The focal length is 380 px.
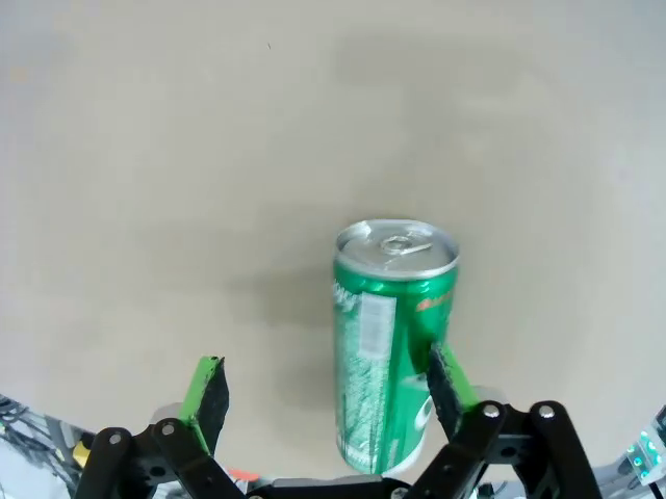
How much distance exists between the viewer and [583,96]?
0.138 metres

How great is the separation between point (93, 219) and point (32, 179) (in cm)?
4.9

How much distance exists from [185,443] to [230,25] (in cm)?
15.3

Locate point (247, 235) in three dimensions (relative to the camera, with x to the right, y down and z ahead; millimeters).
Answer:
(-41, -10, 174)

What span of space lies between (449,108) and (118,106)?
0.150 m

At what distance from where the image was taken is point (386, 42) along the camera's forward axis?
0.135 metres

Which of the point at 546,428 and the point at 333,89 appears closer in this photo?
the point at 546,428

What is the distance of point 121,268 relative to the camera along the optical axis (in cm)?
18.4

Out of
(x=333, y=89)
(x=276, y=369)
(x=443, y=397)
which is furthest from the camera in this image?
(x=276, y=369)

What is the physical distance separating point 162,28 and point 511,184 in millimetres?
174

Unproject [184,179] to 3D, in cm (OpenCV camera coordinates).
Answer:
(-6.9, -3.6, 16.2)

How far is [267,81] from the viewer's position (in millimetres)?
143

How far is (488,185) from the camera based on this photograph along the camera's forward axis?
161 millimetres

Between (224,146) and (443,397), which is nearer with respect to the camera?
(443,397)

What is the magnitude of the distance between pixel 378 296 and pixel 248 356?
105mm

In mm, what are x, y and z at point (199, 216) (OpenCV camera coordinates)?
(-64, -19, 170)

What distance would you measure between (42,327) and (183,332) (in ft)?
0.405

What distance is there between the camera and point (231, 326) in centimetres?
19.9

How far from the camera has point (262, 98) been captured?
0.146 metres

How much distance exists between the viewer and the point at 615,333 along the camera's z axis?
0.655 ft

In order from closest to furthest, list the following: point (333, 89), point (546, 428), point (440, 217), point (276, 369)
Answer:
point (546, 428), point (333, 89), point (440, 217), point (276, 369)

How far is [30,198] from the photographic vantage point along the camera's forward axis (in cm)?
16.5
